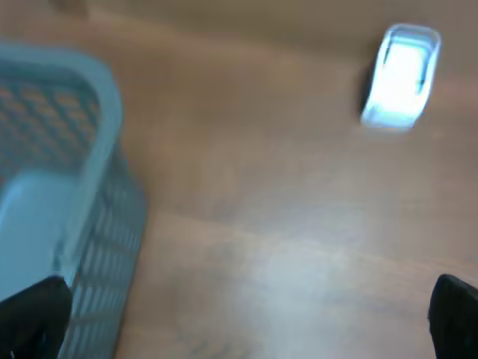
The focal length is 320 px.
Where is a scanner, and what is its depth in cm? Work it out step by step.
Location: (401, 76)
Opposite edges: (389, 127), (416, 26)
Apparent span = sqrt((416 - 389)^2 + (127 - 26)^2) = 105 px
True span: about 16.7 cm
Depth = focal length * true span / apparent span = 320 * 16.7 / 105 = 50.9 cm
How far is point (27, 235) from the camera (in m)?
0.475
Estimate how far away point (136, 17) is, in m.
0.658
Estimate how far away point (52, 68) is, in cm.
27.2
